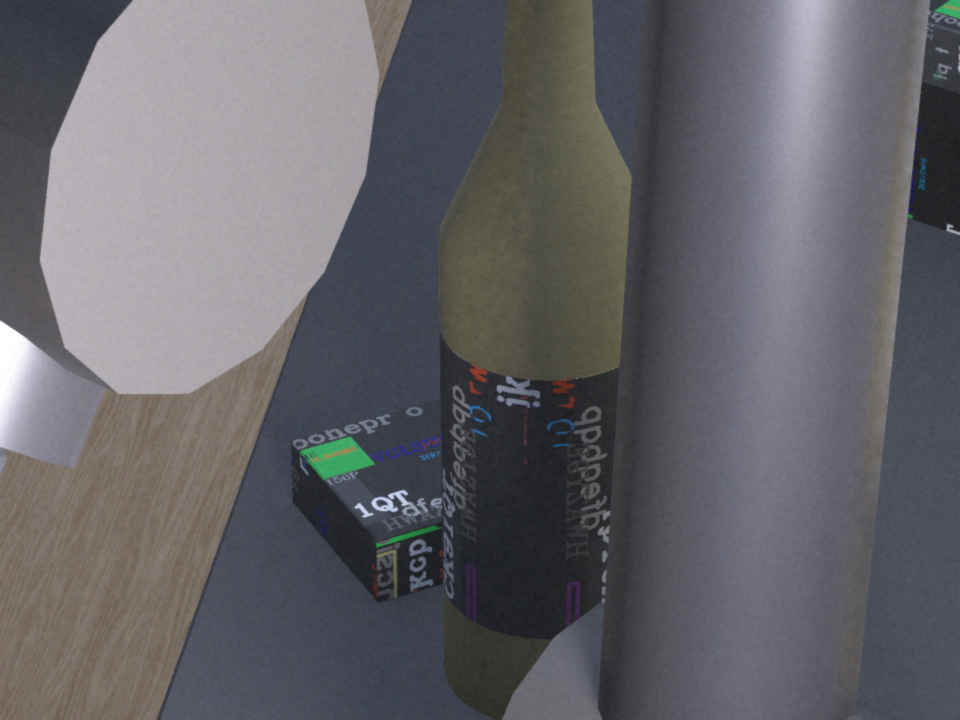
Q1. What's the depth of the surface at [457, 606] in this frame in inches? A rough figure will do. Leave out the unit.
A1. 53

Q2. Along the viewing direction, how far away is the surface at [786, 179] in inches? A rough figure will do. Leave out the unit.
A2. 38

Q3. the depth at the surface at [21, 679] in inches? A rough figure will do. Leave out the unit.
A3. 108

Q4. The surface at [171, 258] is how far from the camera in inches? A rough figure will do. Leave out the unit.
A4. 29

Q5. farther from camera: the surface at [653, 144] or the surface at [175, 257]?
A5. surface at [653, 144]

Q6. What is the depth value of the surface at [601, 194] in inches? A rough figure will do. Leave out the unit.
A6. 49

Q7. what's the real distance the surface at [786, 179] to the surface at [601, 194]
I need it in inches. A rough figure will do. Leave out the unit.
A7. 11

